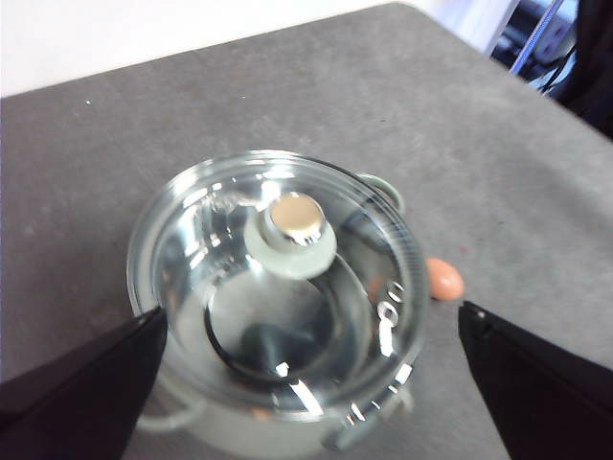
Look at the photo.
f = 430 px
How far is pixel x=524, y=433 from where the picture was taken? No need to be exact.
10 cm
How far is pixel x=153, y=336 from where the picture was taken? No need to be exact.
12 cm
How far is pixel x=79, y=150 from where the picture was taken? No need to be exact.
56 cm
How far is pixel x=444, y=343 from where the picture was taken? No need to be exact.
49 cm
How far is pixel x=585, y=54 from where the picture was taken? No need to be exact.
136 cm
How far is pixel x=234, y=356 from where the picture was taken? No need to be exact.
42 cm
